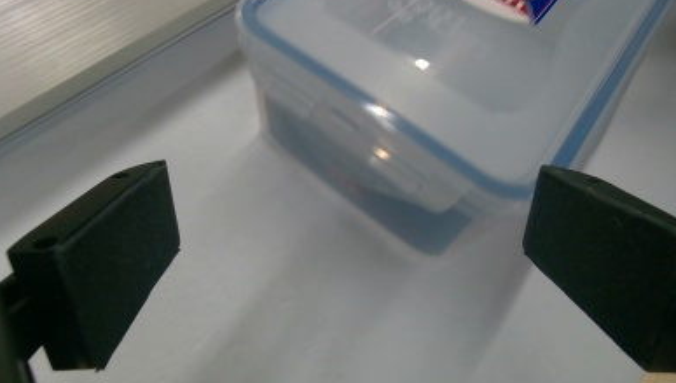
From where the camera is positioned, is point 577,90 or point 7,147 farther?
point 7,147

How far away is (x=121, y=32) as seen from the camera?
0.630 ft

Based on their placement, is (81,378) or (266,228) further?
(266,228)

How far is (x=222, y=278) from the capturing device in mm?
150

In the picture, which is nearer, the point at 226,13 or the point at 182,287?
the point at 182,287

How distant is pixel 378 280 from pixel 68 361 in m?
0.114

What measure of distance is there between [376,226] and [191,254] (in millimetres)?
80

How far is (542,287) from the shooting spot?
16.6 centimetres

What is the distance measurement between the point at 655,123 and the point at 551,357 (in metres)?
0.167

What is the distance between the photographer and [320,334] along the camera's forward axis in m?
0.144

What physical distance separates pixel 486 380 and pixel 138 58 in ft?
0.724

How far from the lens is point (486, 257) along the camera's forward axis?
169 mm

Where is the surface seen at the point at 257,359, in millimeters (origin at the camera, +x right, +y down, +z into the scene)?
(-29, 61, 137)

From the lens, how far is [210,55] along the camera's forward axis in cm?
21.1

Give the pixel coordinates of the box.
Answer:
(442,90)

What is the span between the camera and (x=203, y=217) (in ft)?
0.531

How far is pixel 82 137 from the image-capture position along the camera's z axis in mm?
174

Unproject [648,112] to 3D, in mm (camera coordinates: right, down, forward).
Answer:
(187, -47, 232)
